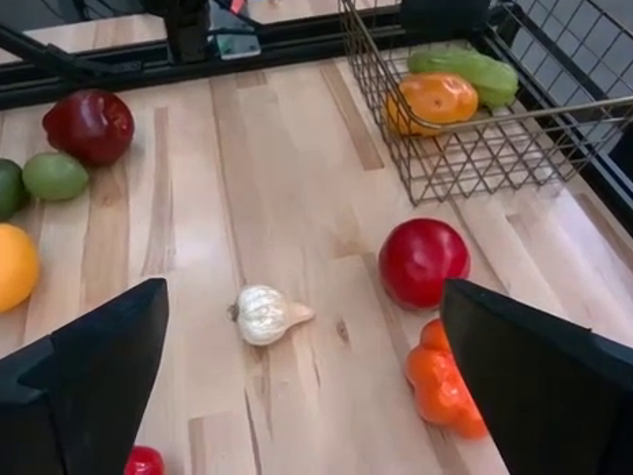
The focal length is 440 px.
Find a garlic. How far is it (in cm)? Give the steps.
Pixel: (266, 315)
Edges: (251, 284), (284, 334)
Size in the image = sqrt((284 - 251)^2 + (334 - 284)^2) = 60 px
True size: about 4.4 cm
Depth = focal length * true size / size in the image = 440 * 4.4 / 60 = 32.3 cm
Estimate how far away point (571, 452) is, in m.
0.068
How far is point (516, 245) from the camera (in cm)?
39.0
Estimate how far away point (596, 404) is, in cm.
6.3
